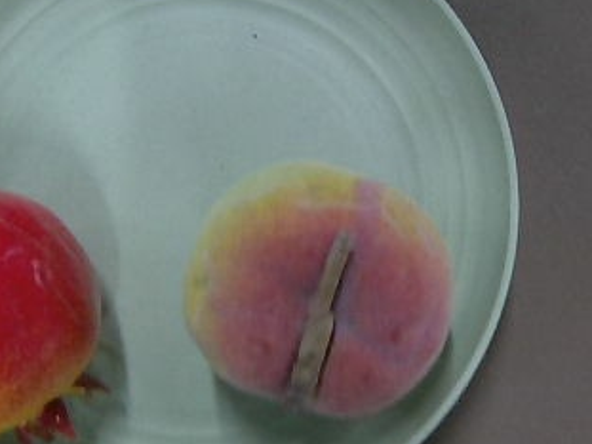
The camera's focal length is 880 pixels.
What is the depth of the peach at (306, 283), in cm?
26.1
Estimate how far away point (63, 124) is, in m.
0.325
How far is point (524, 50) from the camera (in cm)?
32.2
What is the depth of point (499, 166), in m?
0.294
